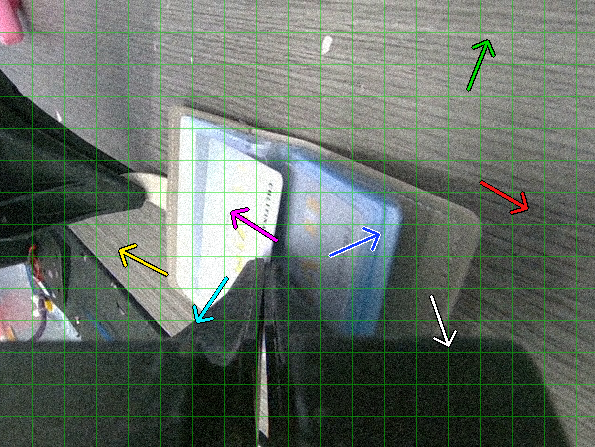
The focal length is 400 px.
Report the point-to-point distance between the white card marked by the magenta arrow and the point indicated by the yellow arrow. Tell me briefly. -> About 16.6 cm.
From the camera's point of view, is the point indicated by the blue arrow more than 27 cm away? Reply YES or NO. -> NO
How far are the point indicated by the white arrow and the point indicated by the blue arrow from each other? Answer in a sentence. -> My estimate is 8.0 cm.
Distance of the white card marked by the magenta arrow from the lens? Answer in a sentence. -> The white card marked by the magenta arrow sits about 16.3 cm away.
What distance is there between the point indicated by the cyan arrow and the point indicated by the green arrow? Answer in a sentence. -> They're about 10.2 cm apart.
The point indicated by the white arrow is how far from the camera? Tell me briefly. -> About 3.4 cm.
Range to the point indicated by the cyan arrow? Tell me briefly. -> Looks like 8.8 cm.
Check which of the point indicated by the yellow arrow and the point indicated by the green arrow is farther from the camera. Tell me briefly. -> The point indicated by the yellow arrow, I'd say.
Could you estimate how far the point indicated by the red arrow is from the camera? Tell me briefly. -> Estimated at 11.0 cm.
